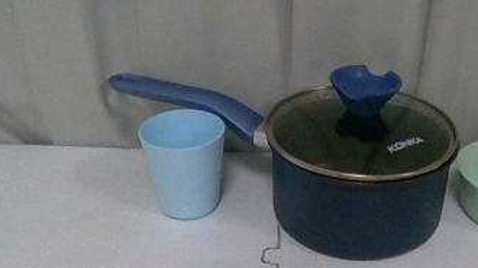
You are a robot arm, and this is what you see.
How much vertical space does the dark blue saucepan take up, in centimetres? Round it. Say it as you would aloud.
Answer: Fourteen centimetres
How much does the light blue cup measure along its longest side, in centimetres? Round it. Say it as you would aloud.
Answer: Ten centimetres
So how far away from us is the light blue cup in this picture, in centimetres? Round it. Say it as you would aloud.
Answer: Fifty-six centimetres
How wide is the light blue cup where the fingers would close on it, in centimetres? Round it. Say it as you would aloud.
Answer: Seven centimetres
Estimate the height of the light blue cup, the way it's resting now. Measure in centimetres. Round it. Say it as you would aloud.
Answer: Nine centimetres
